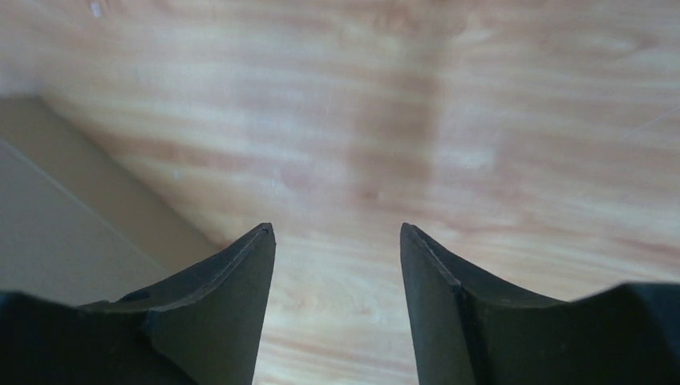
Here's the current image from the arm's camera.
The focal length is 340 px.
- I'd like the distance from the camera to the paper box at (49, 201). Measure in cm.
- 19.0 centimeters.
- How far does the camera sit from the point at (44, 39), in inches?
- 8.4 inches.
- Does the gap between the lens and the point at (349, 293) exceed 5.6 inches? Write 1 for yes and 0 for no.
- 1
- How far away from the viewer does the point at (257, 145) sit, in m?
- 0.217 meters.
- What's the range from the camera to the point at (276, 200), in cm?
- 22.8 centimeters.
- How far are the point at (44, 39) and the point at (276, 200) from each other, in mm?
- 176 millimeters.
